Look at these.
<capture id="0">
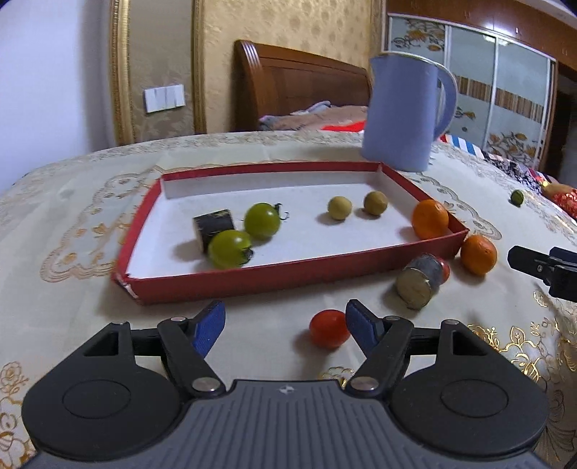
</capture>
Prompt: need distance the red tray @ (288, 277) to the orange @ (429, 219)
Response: 0.170 meters

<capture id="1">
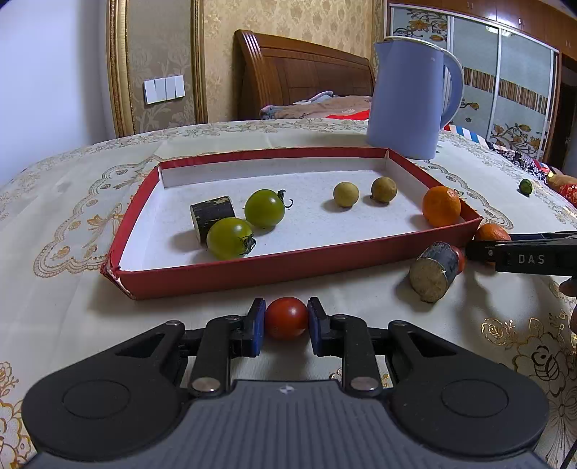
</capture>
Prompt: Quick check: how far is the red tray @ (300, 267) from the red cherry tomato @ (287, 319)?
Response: 0.057 meters

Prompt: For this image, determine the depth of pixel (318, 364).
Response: 0.141 meters

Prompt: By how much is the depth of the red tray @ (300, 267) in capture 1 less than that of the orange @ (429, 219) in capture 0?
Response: 0.075 meters

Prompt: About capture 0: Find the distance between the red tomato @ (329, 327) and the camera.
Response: 0.160 meters

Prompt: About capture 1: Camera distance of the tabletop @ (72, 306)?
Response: 0.157 meters

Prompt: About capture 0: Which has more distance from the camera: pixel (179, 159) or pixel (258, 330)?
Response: pixel (179, 159)

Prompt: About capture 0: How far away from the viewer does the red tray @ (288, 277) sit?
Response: 0.200 meters

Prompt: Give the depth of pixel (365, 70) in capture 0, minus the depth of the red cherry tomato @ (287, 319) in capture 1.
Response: 2.105 meters

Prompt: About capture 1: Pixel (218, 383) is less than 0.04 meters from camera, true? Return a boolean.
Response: false

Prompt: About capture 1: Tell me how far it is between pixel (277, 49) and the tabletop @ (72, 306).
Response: 1.474 meters

